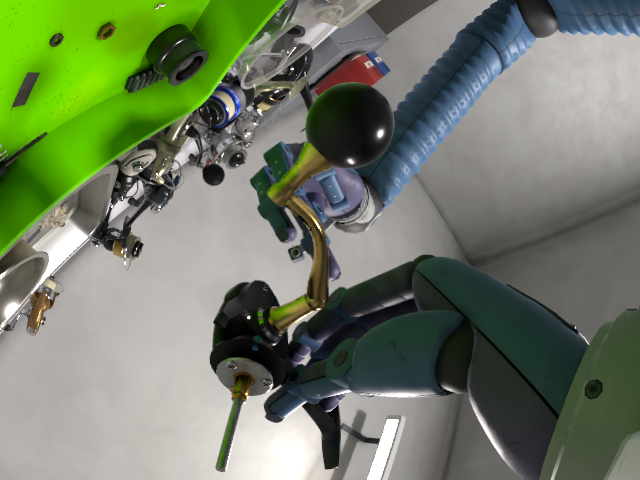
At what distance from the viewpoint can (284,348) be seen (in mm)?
159

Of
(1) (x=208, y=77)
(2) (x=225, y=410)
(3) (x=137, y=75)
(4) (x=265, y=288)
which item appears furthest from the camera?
(2) (x=225, y=410)

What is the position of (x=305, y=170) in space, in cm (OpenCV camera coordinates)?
(-0.5, -2.4, 10.5)

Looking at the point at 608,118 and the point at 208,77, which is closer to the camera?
the point at 208,77

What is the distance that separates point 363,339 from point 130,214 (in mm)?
709

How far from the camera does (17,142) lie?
138 mm

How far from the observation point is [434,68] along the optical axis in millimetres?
374

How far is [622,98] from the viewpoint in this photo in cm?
103.2

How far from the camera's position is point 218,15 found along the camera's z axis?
208 mm

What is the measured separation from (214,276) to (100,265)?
0.960 ft

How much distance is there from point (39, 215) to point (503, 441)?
0.290 metres

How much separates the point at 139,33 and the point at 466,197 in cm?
211.5

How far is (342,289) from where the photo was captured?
0.561ft

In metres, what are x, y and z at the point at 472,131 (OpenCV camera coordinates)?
(0.943, -0.671, 1.642)

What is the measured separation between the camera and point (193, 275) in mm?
705

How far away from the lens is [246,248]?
0.847 m

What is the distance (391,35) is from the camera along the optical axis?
1462 mm

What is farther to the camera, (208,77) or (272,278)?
(272,278)

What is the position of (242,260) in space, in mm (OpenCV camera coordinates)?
(-214, 57, 824)

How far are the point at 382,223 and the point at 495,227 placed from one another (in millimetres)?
1121

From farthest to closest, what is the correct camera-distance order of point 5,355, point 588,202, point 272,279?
point 588,202 > point 272,279 > point 5,355

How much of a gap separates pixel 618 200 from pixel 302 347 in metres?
2.453

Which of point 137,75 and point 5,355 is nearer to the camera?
point 137,75
